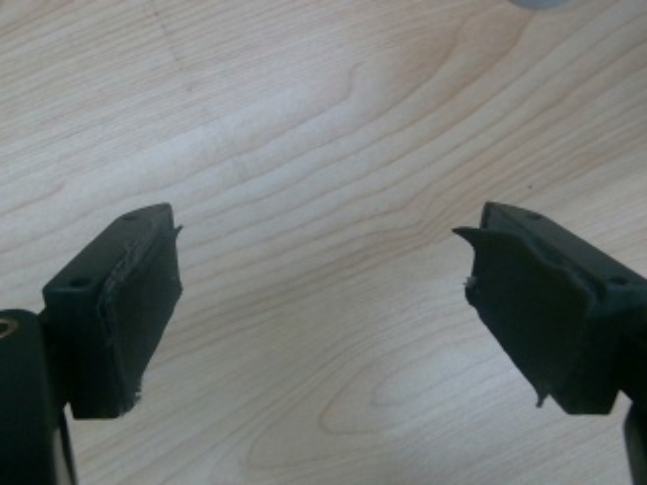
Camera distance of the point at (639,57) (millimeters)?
The distance from the camera to the point at (639,57) is 204mm.
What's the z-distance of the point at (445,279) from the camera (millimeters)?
Relative to the camera, the point at (445,279) sits at a depth of 178mm.
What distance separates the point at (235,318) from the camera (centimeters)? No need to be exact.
Measured from the camera, the point at (235,318) is 17cm away.
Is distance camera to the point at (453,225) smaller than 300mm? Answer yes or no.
yes
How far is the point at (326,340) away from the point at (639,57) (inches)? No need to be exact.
distance from the point at (326,340) to the point at (639,57) is roughly 7in
